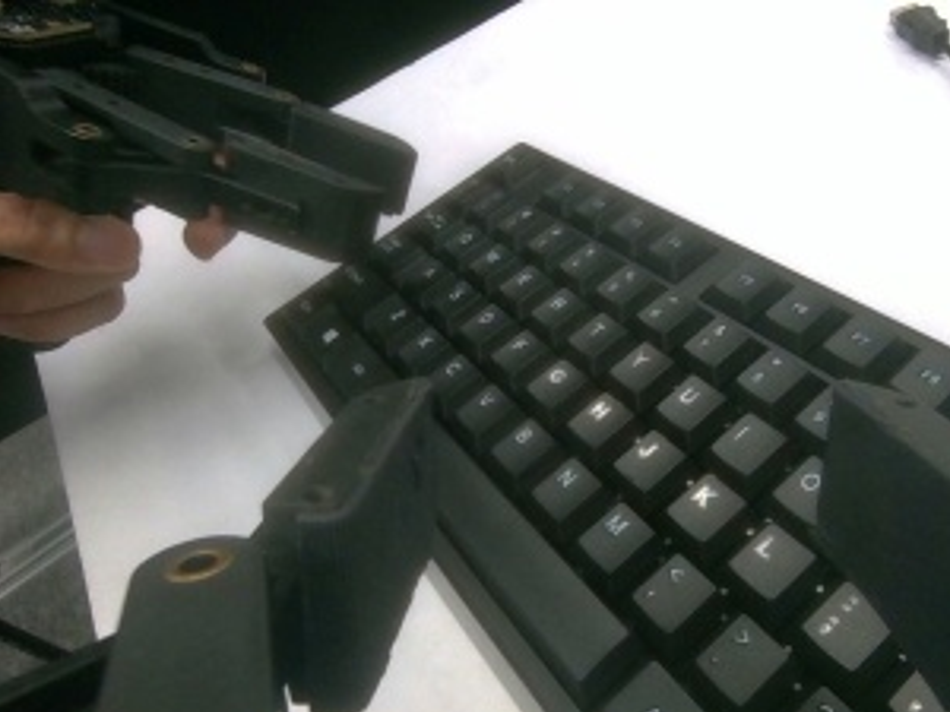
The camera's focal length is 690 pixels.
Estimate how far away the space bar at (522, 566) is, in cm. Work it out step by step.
True size ≈ 1.7 cm
Edge pixels: (492, 594), (546, 545)
Apparent size = √((546 − 492)² + (594 − 545)²) = 73 px
Depth = focal length × true size / apparent size = 690 × 1.7 / 73 = 16.1 cm
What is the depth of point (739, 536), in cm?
15.2
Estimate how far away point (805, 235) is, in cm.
23.7
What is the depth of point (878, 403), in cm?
8.9
